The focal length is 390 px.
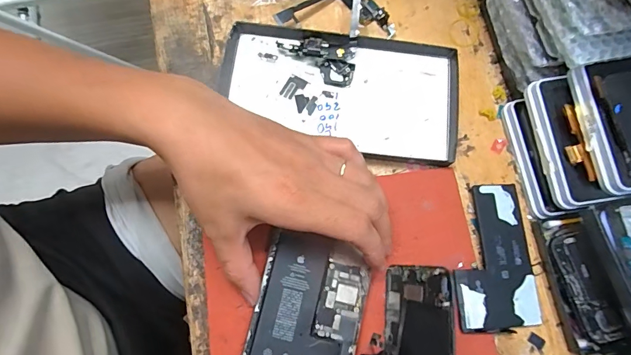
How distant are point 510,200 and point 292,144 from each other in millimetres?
183

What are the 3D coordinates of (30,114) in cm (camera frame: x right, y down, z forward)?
(-18.6, -4.1, 25.6)

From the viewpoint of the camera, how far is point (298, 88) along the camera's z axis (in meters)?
0.332

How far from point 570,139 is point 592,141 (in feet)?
0.043

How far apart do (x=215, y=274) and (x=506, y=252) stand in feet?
0.724

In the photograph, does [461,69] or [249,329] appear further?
[461,69]

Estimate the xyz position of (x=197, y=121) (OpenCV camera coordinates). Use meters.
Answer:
(-0.072, -0.034, 0.239)

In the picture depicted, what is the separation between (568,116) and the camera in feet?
0.946

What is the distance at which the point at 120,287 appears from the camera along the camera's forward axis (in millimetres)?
416

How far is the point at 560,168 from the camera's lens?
0.287 metres

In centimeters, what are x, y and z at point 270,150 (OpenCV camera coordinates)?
(-2.8, -1.7, 25.0)

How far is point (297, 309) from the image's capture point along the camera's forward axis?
0.280m

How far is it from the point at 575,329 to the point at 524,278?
49 mm

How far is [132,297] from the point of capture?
1.383 ft

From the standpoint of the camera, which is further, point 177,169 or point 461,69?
point 461,69

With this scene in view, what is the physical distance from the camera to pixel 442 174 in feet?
1.037

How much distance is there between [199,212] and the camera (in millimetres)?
247

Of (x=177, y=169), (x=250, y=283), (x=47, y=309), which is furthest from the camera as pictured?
(x=47, y=309)

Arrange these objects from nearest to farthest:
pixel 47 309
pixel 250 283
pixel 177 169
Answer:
pixel 177 169
pixel 250 283
pixel 47 309

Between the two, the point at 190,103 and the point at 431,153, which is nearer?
the point at 190,103

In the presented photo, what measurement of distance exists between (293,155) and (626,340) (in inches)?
10.35

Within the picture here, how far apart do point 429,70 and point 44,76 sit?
11.25 inches

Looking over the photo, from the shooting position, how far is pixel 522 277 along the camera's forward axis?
297 millimetres
